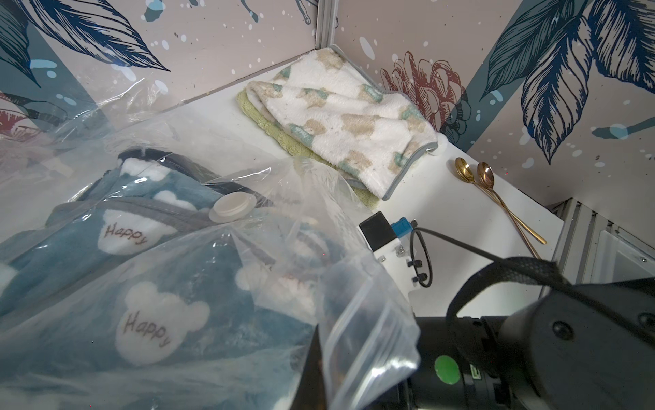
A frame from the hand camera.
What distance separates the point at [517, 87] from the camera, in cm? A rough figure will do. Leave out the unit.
46
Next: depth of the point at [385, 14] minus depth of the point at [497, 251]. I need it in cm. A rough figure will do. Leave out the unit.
15
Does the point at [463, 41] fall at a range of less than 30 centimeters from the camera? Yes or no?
No
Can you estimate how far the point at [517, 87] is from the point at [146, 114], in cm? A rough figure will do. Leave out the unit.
74
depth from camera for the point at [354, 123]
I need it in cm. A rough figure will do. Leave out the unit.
41
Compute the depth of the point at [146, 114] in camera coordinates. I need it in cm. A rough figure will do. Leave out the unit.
46
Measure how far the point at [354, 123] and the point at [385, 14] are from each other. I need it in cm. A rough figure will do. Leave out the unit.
33
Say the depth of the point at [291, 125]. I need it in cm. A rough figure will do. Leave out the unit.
41
